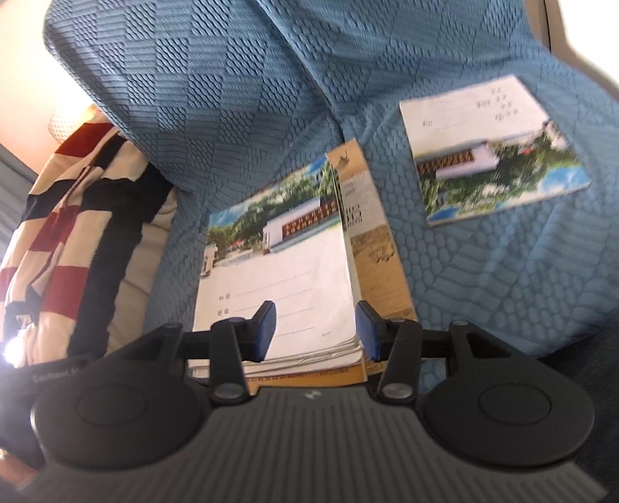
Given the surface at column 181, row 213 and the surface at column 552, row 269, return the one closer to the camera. Going with the surface at column 552, row 269.
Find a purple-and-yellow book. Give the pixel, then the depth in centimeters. I can't tell, because I don't see any purple-and-yellow book.
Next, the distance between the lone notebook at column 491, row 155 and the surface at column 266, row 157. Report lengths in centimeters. 33.3cm
